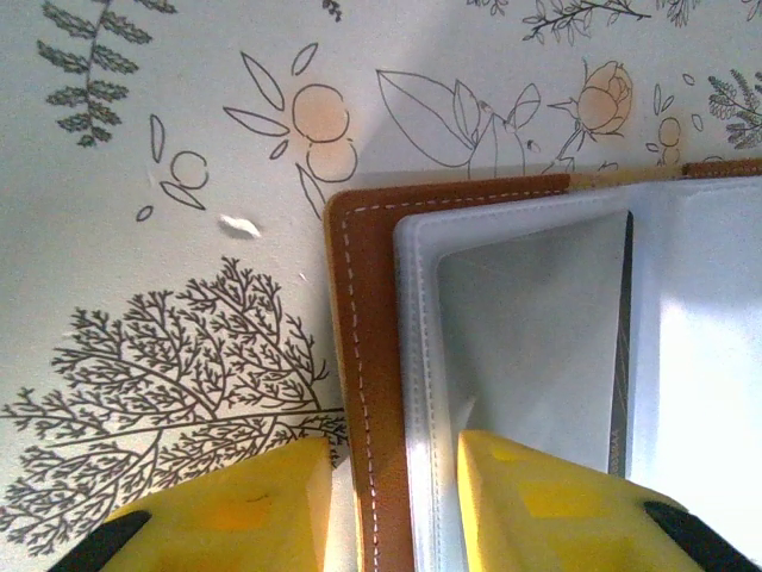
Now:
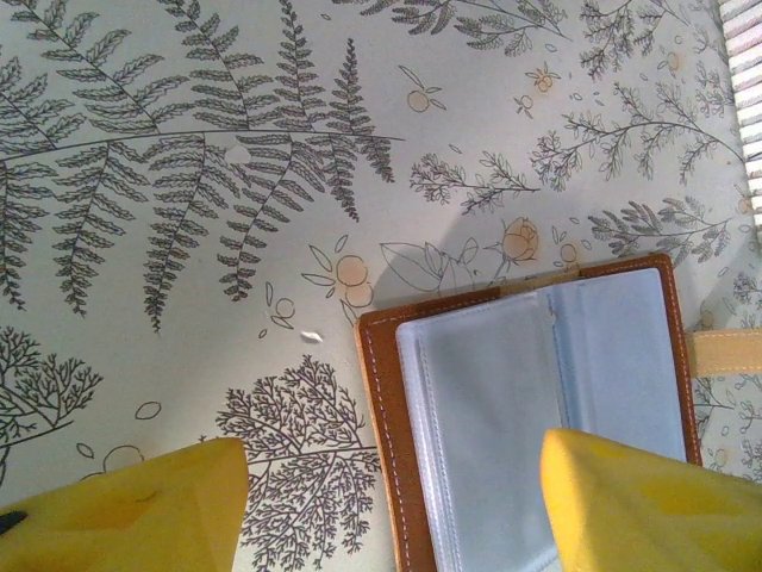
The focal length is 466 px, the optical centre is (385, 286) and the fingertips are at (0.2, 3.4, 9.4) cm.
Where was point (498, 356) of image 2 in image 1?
[551, 287]
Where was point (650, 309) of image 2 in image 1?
out of view
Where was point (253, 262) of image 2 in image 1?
[121, 71]
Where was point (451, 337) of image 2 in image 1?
[481, 250]
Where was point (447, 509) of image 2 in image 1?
[435, 503]
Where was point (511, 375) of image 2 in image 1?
[565, 319]
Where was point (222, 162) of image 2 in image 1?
out of view
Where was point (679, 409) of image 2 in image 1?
out of view
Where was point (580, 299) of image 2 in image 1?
[681, 212]
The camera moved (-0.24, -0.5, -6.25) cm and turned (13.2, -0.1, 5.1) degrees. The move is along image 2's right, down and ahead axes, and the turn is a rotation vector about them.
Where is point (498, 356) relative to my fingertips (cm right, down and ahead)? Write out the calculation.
Match in image 1: (551, 287)
Lens distortion: small
Without the rotation = (551, 287) rotated by (-13.2, 0.1, -5.1) degrees = (560, 381)
Parallax in x = 560 - 498 = 62 px
Pixels from centre = 560 - 385 = 175 px
Depth = (focal length · move right - pixels from centre · move ahead) / parallax = (466 · (-0.24) - 175 · (-6.25)) / 62 = (-111.84 - (-1093.75)) / 62 = 981.91 / 62 = 15.8 cm
Right of the camera = (x - centre x) · depth / focal length = (498 - 385) · 15.8 / 466 = 3.8 cm
Down from the camera = (y - centre y) · depth / focal length = (356 - 286) · 15.8 / 466 = 2.4 cm
From the fingertips = (right, down, depth) - fingertips = (3.8, 2.4, 15.8) - (0.2, 3.4, 9.4) = (3.6, -1.0, 6.4) cm
If I closed now, would that point be between the fingertips? no
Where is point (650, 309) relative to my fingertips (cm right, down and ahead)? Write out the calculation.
Match in image 1: out of view, so can't triangulate
Depth by eye ≈ 20.1 cm
Right of the camera ≈ 11.6 cm
Down from the camera ≈ 1.0 cm
From the fingertips = (right, down, depth) - fingertips = (11.6, 1.0, 20.1) - (0.2, 3.4, 9.4) = (11.4, -2.4, 10.7) cm
If I closed now, would that point be between the fingertips? no
